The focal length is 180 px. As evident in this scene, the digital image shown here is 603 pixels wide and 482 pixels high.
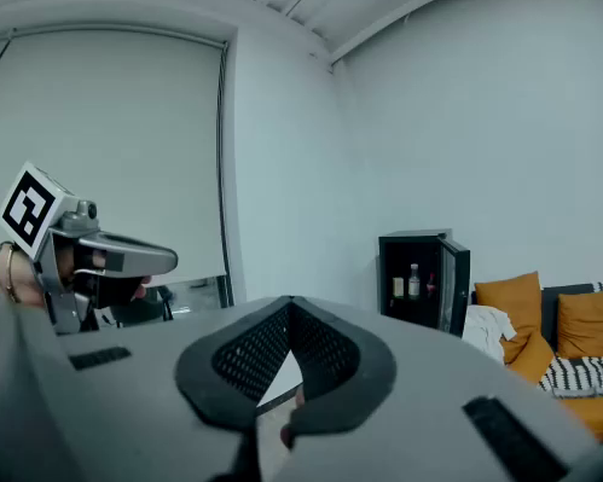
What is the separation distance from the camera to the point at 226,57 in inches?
33.54

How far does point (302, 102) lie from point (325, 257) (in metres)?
1.152

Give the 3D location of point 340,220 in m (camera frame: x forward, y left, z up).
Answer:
(1.359, -0.294, 0.152)

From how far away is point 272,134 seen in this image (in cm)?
95.2

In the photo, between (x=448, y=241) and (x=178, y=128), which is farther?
(x=178, y=128)

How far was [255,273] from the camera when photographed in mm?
926

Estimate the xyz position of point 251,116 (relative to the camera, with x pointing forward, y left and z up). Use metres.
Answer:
(0.857, 0.281, 0.700)

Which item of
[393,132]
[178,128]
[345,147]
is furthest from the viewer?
[345,147]

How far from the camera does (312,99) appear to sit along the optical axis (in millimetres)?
1156

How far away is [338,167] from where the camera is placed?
1.348 m

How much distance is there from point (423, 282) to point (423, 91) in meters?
1.303

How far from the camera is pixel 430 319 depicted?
0.936 m

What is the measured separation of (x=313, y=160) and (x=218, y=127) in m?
0.678

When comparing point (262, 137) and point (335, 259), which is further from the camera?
point (335, 259)

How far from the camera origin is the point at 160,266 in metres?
0.178

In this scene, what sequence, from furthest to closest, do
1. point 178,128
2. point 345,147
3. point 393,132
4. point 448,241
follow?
1. point 345,147
2. point 393,132
3. point 178,128
4. point 448,241

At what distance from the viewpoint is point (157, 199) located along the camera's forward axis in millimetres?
780

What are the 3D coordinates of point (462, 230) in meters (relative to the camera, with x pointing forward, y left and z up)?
(0.952, -1.023, 0.033)

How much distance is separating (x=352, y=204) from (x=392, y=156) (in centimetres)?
49.6

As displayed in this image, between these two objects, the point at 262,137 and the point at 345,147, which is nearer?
the point at 262,137

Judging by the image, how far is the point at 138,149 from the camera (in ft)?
2.227

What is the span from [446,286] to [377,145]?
1.110m

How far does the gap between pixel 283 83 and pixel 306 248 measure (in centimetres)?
115.5
